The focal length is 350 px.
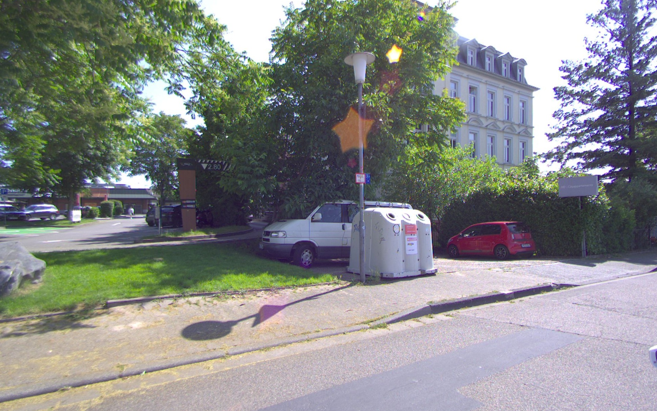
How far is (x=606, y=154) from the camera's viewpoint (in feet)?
68.8

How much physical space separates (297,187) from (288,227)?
3088mm

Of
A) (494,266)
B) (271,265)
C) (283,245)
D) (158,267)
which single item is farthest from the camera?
(494,266)

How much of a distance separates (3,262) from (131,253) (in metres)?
2.84

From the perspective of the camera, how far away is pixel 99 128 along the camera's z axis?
17.0 ft

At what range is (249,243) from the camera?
1154cm

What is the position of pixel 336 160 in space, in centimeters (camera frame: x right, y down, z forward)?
(23, -131, 1072)

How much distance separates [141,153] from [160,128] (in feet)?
16.3

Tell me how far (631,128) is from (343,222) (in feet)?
72.1

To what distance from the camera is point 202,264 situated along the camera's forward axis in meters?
6.87

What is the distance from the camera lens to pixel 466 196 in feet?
55.9

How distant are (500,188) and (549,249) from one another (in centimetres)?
323

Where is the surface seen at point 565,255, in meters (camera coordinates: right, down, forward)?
(8.67, 1.74, 12.75)

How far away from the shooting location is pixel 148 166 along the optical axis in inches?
2124

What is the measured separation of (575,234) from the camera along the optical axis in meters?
13.2

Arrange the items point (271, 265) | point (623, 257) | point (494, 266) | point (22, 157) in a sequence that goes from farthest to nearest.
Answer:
1. point (22, 157)
2. point (623, 257)
3. point (494, 266)
4. point (271, 265)

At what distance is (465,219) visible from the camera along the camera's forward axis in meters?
17.1

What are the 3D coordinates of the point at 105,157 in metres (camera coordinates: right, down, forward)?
(-19.96, -4.10, 31.24)

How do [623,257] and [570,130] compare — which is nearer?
[623,257]

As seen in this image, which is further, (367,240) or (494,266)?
(494,266)

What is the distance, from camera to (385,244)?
760 cm

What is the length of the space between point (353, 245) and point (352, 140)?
116 inches

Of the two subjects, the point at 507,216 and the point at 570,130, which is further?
the point at 570,130
